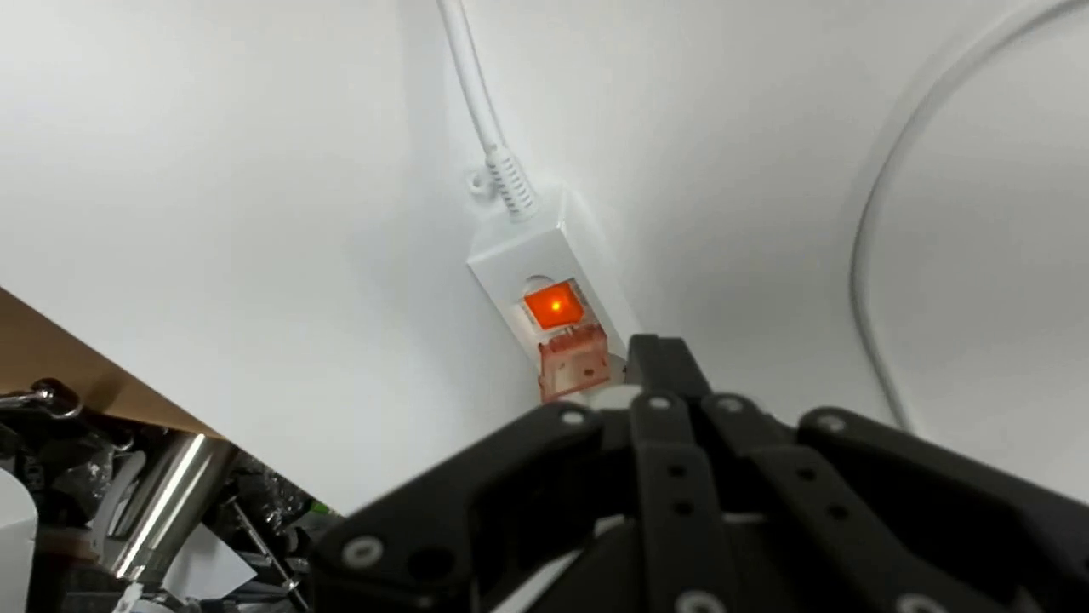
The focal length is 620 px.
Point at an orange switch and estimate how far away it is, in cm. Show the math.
Pixel: (554, 303)
Edge pixels: (533, 316), (578, 299)
Span in pixels = √((578 - 533)² + (316 - 299)²) = 48 px
Physical span ≈ 2.1 cm
Distance from the camera = focal length · physical span / span in pixels = 620 · 2.1 / 48 = 27.1 cm
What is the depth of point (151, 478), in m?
0.753
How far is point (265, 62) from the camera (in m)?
0.262
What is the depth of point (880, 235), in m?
0.289
